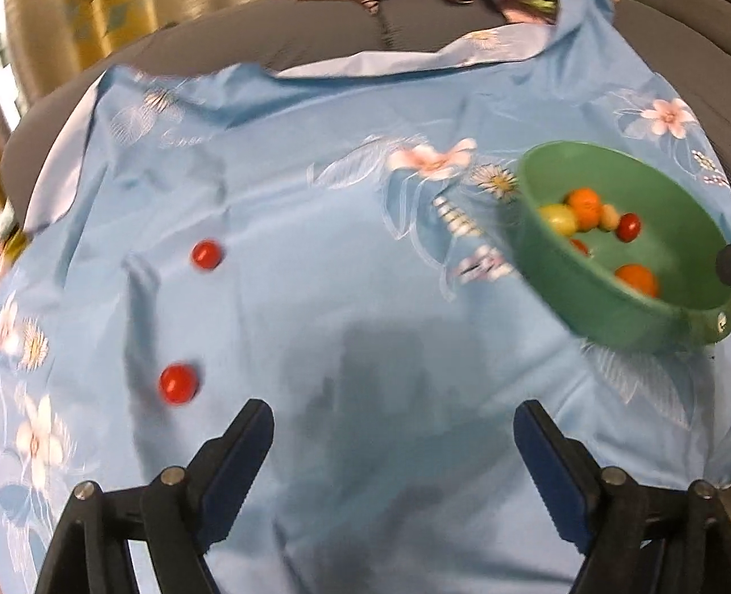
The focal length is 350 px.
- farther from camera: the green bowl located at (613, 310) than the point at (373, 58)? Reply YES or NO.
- NO
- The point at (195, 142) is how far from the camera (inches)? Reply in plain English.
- The depth of the point at (195, 142) is 18.1 inches.
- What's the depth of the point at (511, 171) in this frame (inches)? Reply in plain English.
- Looking through the camera, the point at (511, 171) is about 13.8 inches away.
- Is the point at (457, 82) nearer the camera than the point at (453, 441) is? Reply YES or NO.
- NO
